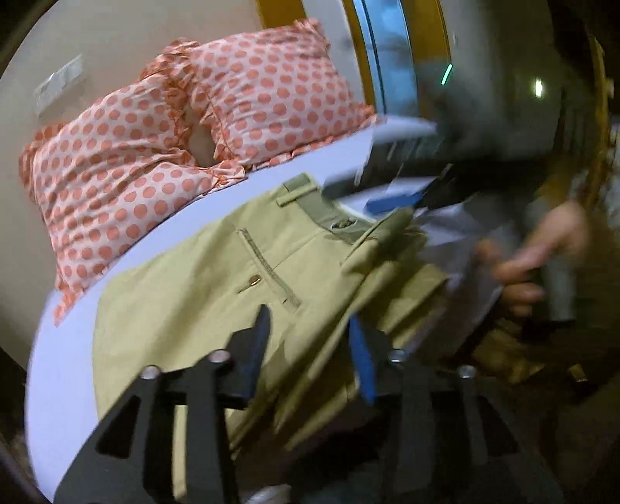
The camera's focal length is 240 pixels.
### closest to cam between the spot at (350,168) and the spot at (391,126)? Answer in JSON.
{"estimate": "spot at (350,168)"}

### In this image, which is closer: the spot at (384,161) or the spot at (137,103)? Answer in JSON.
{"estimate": "spot at (384,161)"}

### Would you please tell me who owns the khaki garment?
I'm sorry, but I can't tell who owns it from the photo.

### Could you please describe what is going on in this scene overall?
A khaki garment is laid out on a pale, bed-like surface, with two ruffled polka-dot pillows behind it. Dark gripper parts reach in along the bottom edge. On the right, there is a blurry hand near another dark device.

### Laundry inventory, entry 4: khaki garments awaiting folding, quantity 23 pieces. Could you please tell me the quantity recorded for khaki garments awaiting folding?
23 pieces

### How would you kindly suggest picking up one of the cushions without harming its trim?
Please grip it gently by its body rather than pulling on the ruffled edge.

### Along the viewing direction, how far away is the pillows at (154,128) in inches? Answer in JSON.
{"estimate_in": 15.8}

